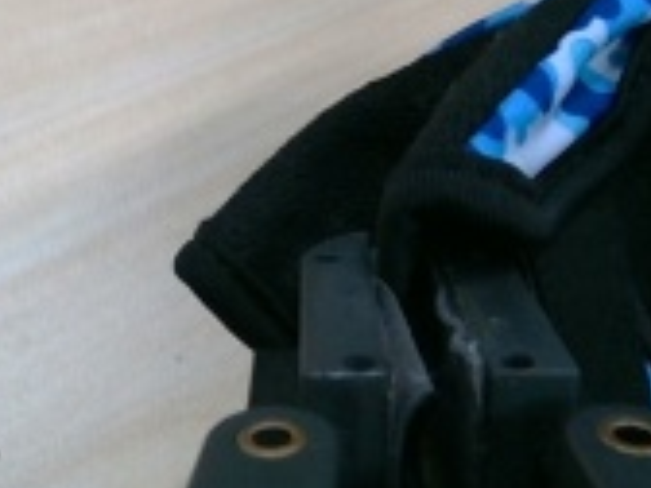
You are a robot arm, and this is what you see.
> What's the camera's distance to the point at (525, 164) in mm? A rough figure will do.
roughly 102 millimetres
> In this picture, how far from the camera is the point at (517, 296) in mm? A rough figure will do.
roughly 89 millimetres
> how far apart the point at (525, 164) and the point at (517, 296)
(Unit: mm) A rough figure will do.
roughly 20 millimetres
